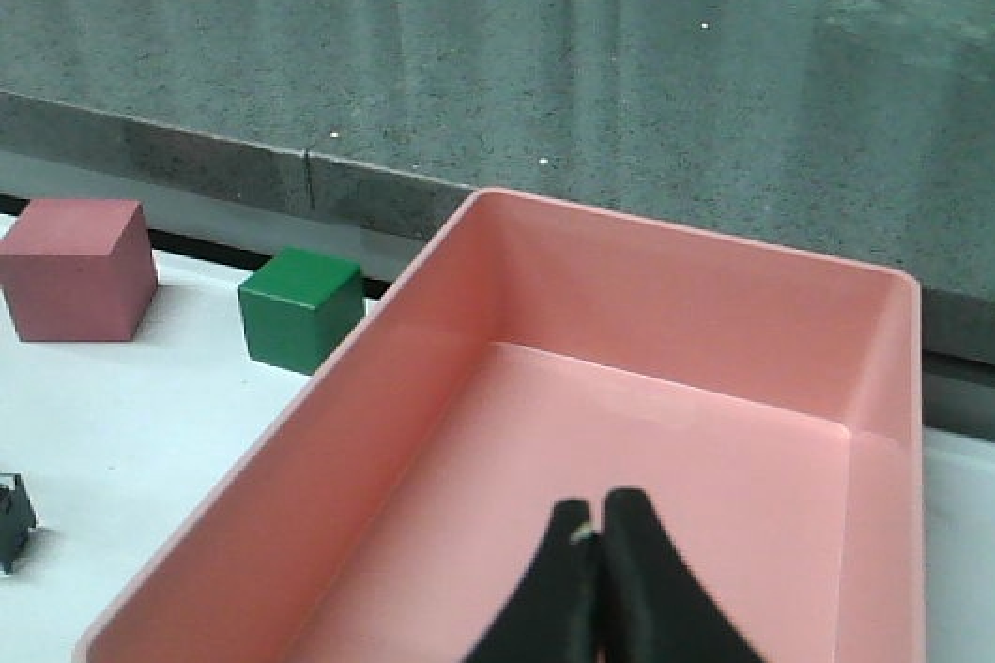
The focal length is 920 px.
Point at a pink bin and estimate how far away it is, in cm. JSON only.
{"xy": [566, 352], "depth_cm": 53.3}
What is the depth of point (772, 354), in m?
0.49
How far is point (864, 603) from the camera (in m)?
0.36
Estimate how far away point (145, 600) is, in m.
0.28
